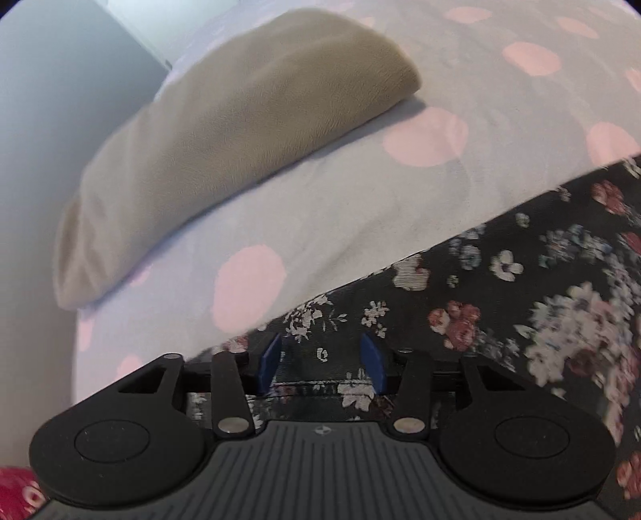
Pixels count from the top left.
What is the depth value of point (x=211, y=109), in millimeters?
283mm
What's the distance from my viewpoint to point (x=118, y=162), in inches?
12.4in
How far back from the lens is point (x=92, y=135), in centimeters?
122.7cm
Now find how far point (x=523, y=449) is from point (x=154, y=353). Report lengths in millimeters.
309mm
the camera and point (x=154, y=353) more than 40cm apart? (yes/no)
no
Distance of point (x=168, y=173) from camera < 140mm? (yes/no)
no
